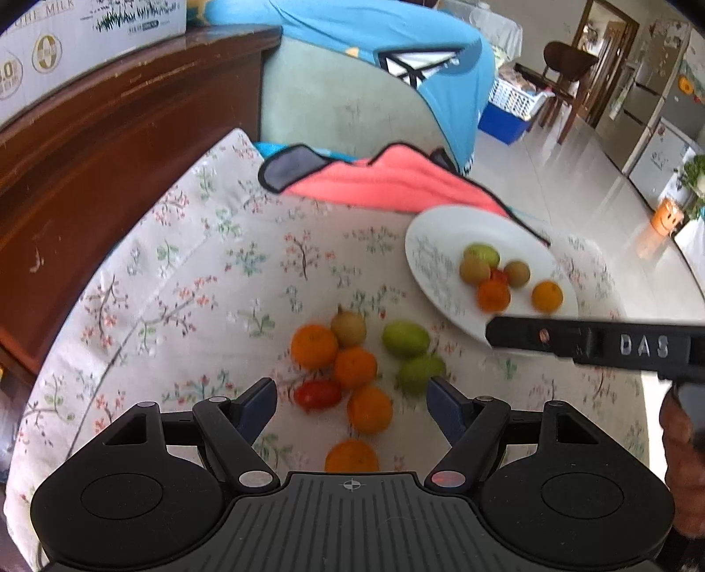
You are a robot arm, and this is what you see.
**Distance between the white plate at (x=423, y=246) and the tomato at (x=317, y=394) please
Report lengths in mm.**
186 millimeters.

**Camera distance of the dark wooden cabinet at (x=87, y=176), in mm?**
176 millimeters.

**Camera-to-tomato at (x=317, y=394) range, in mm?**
205 millimeters.

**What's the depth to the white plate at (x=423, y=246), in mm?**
318 millimeters.

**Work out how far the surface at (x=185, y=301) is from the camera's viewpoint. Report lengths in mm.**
248 millimeters.

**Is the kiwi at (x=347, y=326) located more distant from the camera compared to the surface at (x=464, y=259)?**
Nope.

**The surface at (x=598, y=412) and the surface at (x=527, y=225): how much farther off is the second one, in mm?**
169 millimeters.

